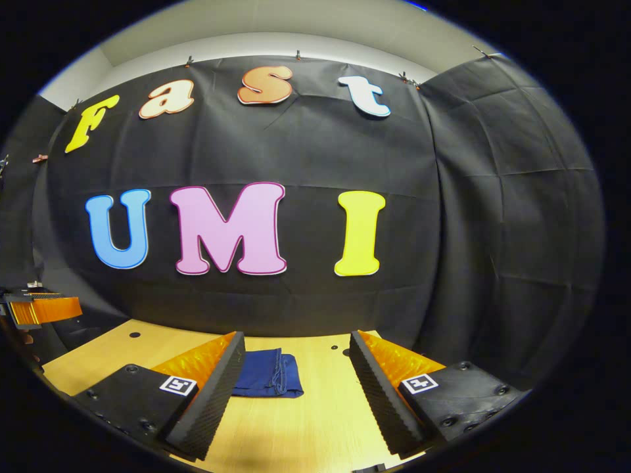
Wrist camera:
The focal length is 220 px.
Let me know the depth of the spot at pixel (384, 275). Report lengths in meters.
Looks like 0.732 m.
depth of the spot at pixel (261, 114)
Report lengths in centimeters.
Estimated at 60.4 cm.
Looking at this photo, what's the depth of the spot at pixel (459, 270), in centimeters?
Close to 65.8 cm.
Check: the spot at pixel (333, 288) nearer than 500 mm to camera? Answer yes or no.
No.
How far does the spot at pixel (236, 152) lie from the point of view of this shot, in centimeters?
Depth: 60.1 cm.
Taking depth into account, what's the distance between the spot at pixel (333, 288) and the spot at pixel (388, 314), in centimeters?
roughly 28.8 cm
